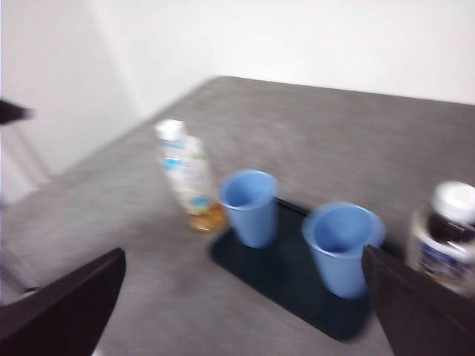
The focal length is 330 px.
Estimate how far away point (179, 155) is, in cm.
49.4
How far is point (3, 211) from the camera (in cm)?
78.5
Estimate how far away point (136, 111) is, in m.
1.539
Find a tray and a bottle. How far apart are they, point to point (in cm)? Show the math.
Tray: at (280, 271), depth ≈ 49.3 cm
Bottle: at (182, 157), depth ≈ 49.6 cm
Offset across the image ≈ 22.2 cm
Depth offset = 49.6 - 49.3 = 0.3 cm
Straight-line distance = √(offset across the image² + depth offset²) = √(22.2² + 0.3²) = 22.2 cm
